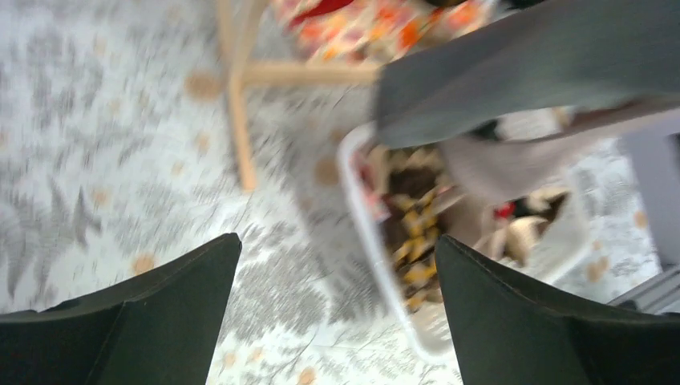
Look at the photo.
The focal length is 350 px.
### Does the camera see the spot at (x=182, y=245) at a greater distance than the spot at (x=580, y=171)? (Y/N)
N

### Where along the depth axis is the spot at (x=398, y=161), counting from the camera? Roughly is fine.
0.41 m

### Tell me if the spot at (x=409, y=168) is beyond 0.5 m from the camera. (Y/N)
N

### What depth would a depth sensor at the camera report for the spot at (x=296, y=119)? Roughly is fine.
0.45 m

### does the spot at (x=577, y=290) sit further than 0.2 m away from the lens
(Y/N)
Y

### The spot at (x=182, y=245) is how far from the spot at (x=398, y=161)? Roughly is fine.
0.26 m

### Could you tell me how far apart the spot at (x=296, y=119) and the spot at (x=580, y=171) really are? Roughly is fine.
0.58 m

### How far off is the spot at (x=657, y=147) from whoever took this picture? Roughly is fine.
0.75 m

